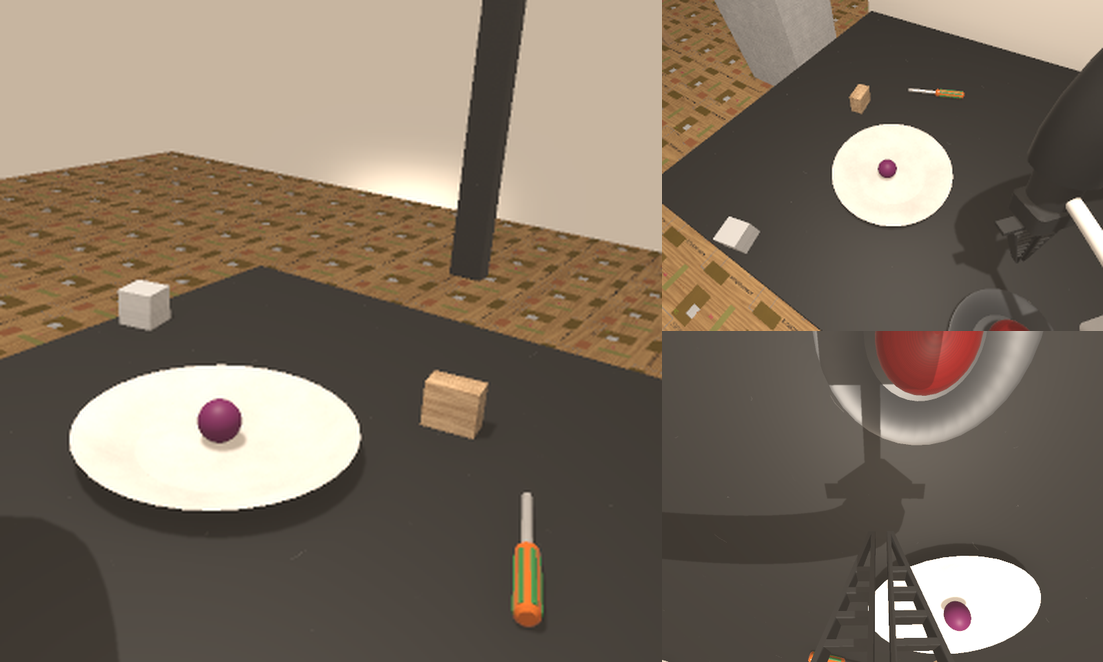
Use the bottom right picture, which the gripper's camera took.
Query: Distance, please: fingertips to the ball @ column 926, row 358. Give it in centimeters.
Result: 10.1 centimetres
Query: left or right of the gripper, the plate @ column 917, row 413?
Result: right
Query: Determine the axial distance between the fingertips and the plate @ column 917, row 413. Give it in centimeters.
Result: 11.7 centimetres
